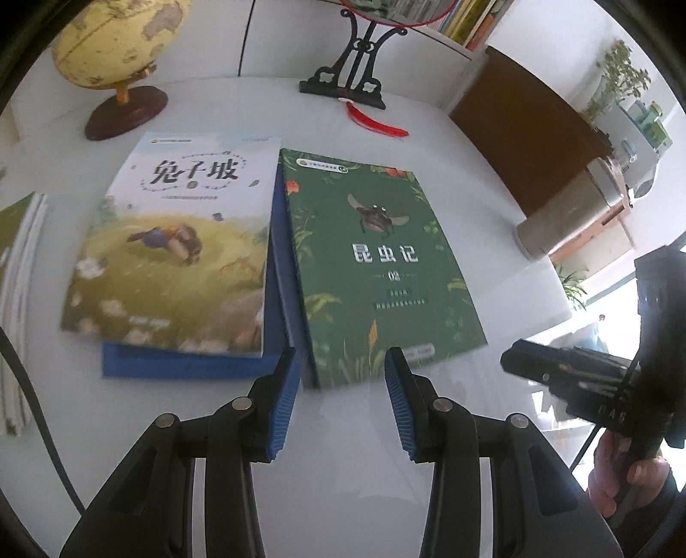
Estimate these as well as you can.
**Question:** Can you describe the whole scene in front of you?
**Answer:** Books with Chinese titles lie on a white table, including a dark green one with an insect on its cover and another with a pale top and a yellow-green lower part. A yellowish globe on a dark red base and a black ornate stand with a red tassel are at the back of the table. On the right, a hand holds a black device, and plants and a cylindrical container can be seen farther back.

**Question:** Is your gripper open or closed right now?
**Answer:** My gripper is open, with a gap between its two fingers.

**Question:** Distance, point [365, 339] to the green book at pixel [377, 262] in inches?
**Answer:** 2.7 inches

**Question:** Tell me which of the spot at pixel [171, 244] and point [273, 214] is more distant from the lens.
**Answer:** point [273, 214]

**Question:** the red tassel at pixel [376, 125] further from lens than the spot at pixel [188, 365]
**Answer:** yes

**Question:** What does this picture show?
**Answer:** It shows a gripper's two fingers reaching over a white table with several books on it, along with a globe and a black decorative stand.

